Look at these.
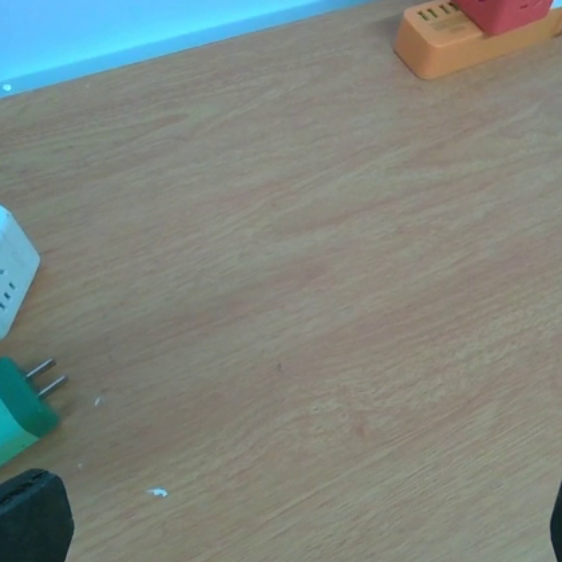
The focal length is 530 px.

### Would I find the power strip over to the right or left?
Right

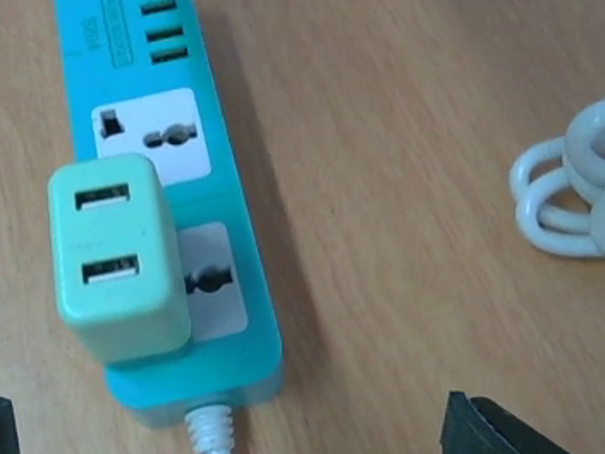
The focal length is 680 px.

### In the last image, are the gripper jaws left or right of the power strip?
Right

